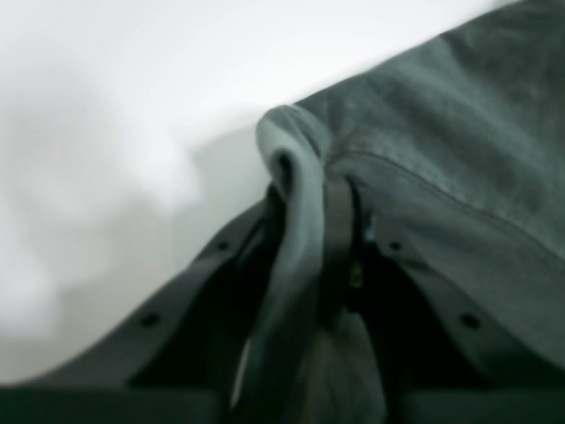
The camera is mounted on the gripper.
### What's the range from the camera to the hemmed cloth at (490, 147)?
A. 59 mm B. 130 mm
B. 130 mm

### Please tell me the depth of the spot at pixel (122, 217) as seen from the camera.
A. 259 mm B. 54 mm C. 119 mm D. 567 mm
C. 119 mm

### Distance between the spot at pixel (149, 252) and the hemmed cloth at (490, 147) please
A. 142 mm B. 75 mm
A. 142 mm

